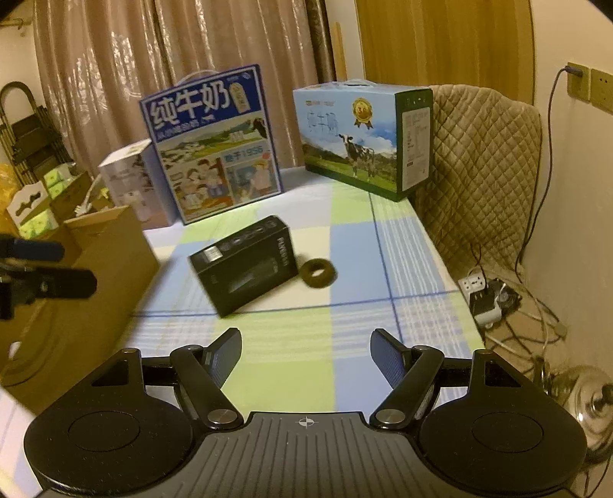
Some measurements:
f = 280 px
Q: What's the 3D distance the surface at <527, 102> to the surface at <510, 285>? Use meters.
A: 0.540
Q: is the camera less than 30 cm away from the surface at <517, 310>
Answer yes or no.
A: No
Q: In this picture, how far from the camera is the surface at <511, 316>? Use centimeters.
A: 61.5
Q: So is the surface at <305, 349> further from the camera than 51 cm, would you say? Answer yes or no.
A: No
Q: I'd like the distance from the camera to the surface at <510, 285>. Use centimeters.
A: 67.4
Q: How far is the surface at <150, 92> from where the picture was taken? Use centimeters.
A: 124.0
